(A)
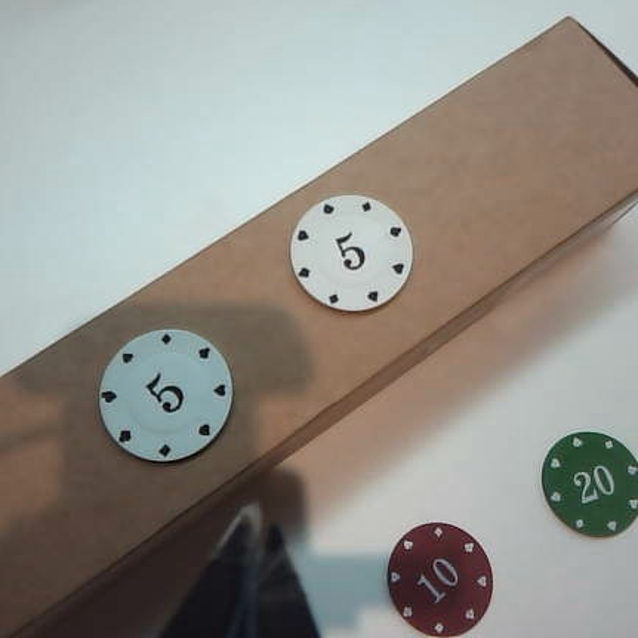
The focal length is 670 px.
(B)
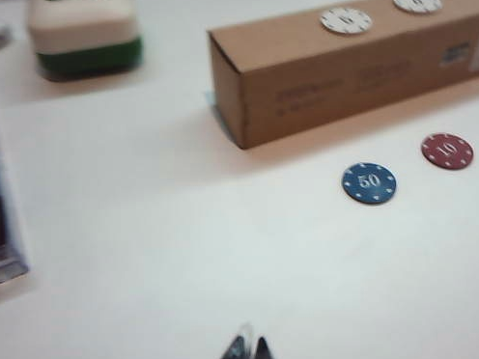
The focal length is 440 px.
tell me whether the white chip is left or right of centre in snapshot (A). Left
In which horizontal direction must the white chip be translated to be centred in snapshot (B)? Left
